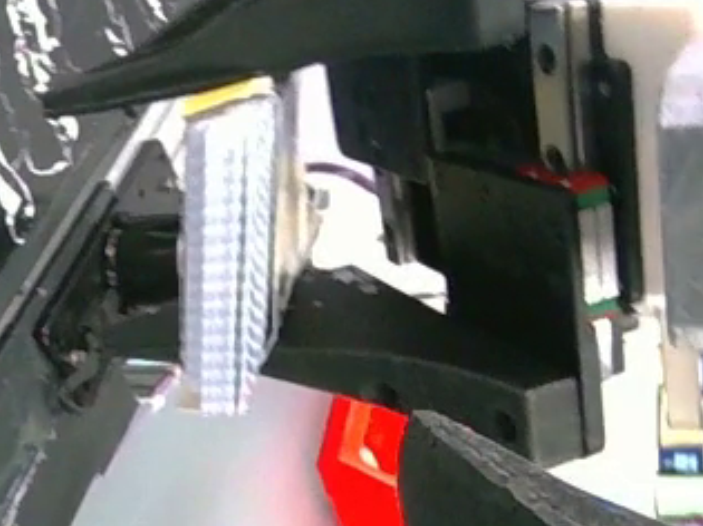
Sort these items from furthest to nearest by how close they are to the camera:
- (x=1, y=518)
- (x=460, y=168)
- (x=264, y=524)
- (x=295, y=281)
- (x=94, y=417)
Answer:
(x=264, y=524), (x=94, y=417), (x=1, y=518), (x=295, y=281), (x=460, y=168)

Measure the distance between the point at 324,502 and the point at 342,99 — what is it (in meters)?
0.76

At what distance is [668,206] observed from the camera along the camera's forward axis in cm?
15.0

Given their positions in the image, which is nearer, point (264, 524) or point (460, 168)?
point (460, 168)

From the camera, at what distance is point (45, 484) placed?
0.54 metres

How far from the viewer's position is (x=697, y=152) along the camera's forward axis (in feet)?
0.48

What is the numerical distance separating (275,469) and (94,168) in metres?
0.36

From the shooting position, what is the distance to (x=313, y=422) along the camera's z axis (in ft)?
3.12

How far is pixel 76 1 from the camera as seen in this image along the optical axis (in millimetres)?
600

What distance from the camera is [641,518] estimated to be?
0.11 m

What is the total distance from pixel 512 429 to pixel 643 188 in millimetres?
56

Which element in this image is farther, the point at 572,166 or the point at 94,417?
the point at 94,417

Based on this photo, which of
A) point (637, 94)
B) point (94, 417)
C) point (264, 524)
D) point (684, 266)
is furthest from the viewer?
point (264, 524)

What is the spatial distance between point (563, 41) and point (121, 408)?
1.601 feet

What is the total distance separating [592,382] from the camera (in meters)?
0.21

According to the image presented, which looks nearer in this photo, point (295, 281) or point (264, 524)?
point (295, 281)

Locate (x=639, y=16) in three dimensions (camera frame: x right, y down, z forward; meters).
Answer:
(0.049, -0.044, 0.190)

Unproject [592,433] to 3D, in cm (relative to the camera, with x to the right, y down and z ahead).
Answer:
(4.8, 3.5, 21.3)

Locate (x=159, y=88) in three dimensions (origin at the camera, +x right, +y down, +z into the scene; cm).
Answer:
(-4.4, -4.1, 22.1)

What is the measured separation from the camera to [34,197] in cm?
54.7

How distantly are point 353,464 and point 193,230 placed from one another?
2.540 feet

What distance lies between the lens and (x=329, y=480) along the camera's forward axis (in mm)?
955

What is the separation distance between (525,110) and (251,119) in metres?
0.06
